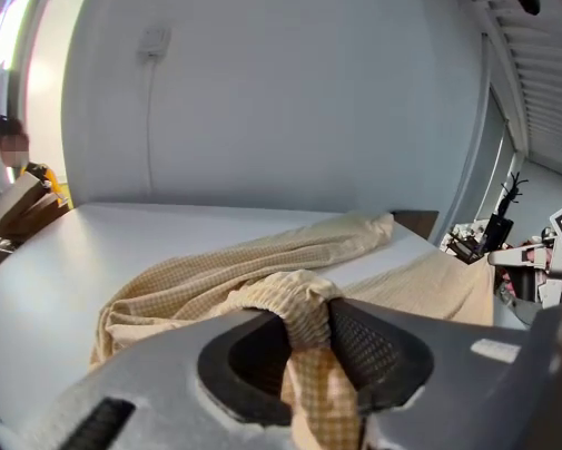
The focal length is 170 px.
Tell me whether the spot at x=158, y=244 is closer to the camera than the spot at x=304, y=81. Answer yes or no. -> yes
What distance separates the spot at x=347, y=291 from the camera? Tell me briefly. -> In this image, the depth of the spot at x=347, y=291 is roughly 242 mm.
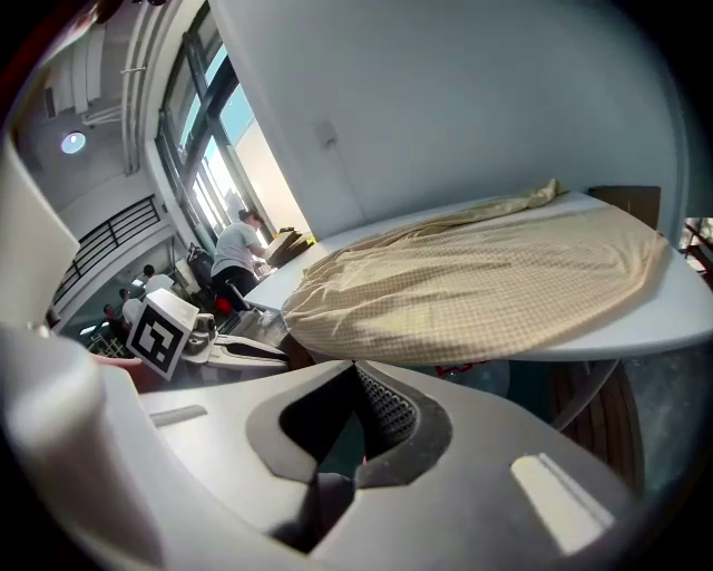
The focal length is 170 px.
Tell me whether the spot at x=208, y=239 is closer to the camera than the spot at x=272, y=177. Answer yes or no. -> no
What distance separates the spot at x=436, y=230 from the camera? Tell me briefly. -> In this image, the depth of the spot at x=436, y=230 is roughly 365 mm.
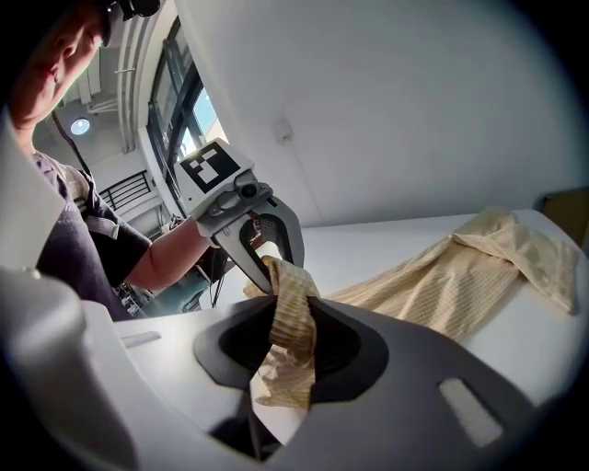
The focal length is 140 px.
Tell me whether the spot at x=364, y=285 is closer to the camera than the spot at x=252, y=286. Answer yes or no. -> no
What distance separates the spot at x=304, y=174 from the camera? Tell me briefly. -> In this image, the depth of the spot at x=304, y=174 is roughly 623 mm.
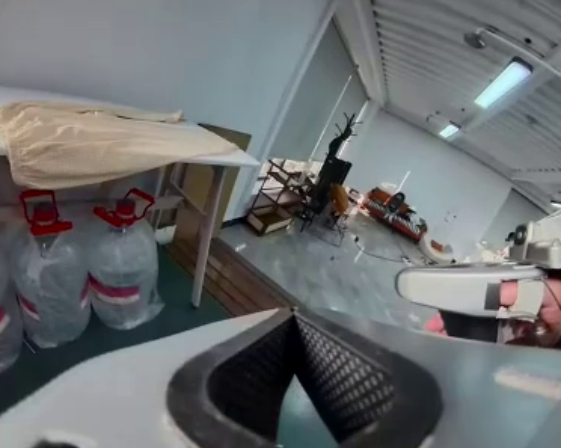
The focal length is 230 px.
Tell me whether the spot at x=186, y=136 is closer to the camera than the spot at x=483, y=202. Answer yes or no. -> yes
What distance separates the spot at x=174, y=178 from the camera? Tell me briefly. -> In this image, the depth of the spot at x=174, y=178 is roughly 1409 mm.
